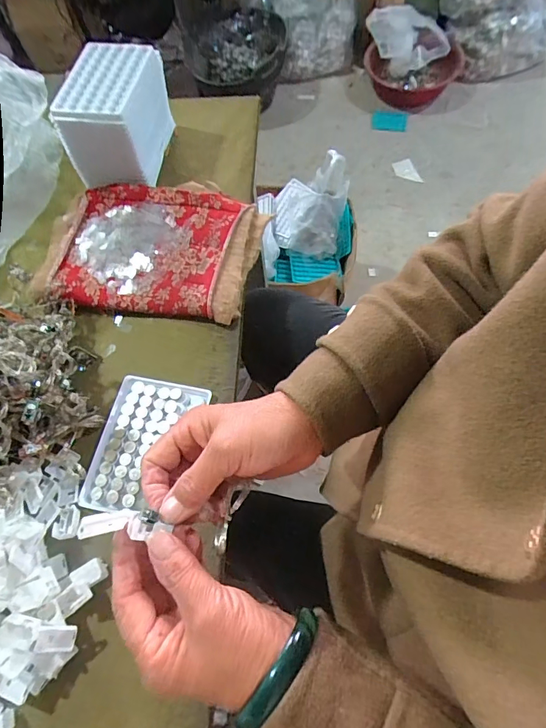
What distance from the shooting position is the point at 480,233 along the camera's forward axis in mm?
289

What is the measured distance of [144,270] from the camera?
45.7cm

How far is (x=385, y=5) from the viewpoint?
1.480m

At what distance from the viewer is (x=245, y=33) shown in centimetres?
156.0

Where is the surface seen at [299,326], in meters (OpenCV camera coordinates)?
(0.033, -0.046, 0.500)

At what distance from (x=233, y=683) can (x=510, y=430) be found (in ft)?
0.626

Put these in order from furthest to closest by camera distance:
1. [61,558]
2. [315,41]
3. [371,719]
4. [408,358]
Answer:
[315,41], [61,558], [408,358], [371,719]

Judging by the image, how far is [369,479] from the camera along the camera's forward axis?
30.0cm

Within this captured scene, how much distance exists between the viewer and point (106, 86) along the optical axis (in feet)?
1.494

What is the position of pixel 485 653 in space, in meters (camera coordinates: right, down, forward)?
(0.101, 0.138, 0.194)

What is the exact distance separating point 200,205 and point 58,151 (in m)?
0.211

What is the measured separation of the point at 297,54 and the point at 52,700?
1965 millimetres

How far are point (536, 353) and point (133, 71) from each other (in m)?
0.506

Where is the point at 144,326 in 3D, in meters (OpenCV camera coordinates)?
(-0.141, -0.041, 0.445)

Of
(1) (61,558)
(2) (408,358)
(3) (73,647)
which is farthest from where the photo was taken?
(1) (61,558)

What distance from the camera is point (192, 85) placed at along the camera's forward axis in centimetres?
153.5

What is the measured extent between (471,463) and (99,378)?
0.355 m

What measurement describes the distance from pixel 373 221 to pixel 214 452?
127.3cm

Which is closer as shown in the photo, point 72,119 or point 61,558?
point 61,558

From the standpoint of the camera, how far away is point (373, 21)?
146.1 centimetres

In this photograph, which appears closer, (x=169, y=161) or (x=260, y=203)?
(x=169, y=161)

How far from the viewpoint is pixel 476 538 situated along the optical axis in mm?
204

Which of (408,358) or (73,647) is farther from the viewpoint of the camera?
(73,647)
